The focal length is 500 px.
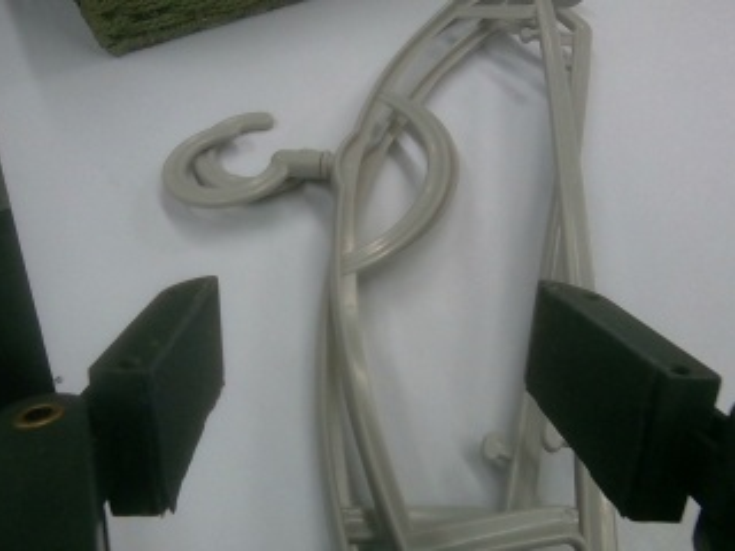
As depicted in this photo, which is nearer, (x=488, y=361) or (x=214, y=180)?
(x=488, y=361)

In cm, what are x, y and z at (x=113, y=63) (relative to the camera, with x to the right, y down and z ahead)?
(-15.9, -13.3, 30.0)

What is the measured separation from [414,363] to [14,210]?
8.07 inches

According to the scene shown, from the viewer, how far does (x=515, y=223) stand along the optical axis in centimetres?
25.1

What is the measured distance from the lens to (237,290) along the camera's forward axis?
217 mm

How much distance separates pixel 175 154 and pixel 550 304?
0.701 ft

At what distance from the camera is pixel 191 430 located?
8.0 cm

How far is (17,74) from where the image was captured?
11.29 inches

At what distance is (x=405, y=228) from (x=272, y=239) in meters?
0.063

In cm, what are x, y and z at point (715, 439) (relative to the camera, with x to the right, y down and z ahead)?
(4.8, 2.3, 7.2)

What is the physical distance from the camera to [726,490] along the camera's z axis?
0.067m

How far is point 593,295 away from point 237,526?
0.453 feet

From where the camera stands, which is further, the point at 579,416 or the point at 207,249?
the point at 207,249

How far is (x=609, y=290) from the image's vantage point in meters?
0.233

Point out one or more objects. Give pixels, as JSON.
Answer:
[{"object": "hangers", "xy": [350, 285]}]

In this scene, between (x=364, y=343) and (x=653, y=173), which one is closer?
(x=364, y=343)

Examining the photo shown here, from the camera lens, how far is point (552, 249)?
0.793 feet

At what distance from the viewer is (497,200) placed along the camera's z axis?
258 millimetres
